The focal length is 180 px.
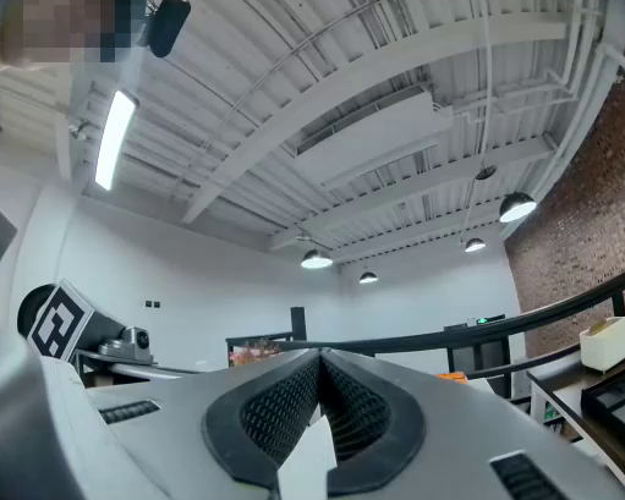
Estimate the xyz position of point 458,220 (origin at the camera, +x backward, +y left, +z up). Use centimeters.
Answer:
(-590.3, -549.6, 116.5)

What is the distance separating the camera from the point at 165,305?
377.4 cm

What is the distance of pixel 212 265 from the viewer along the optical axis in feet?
16.52

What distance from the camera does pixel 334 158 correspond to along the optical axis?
9.975 feet

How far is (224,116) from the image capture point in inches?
103.49

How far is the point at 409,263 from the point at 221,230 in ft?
29.45

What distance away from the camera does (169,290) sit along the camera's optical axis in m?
3.94

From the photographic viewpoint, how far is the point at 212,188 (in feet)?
11.86

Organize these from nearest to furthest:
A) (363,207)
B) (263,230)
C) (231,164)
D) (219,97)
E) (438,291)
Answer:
(219,97) → (231,164) → (363,207) → (263,230) → (438,291)

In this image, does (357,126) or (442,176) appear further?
(442,176)

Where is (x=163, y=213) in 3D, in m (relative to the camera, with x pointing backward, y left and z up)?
(-4.144, 3.907, 0.985)

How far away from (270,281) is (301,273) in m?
1.76

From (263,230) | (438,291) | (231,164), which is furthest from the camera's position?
(438,291)

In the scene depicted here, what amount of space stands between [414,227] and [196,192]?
7.44 meters

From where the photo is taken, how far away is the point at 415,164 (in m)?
3.85

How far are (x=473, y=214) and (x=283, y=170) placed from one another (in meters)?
6.99

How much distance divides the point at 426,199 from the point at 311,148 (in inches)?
172.13

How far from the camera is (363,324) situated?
9.98 m

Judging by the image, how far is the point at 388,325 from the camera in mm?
9282

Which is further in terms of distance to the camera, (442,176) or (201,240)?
(201,240)

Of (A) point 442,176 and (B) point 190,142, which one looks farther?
(A) point 442,176

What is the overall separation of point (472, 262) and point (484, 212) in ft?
11.06

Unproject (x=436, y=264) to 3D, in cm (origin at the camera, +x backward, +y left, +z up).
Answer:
(-853.8, -641.8, -72.8)
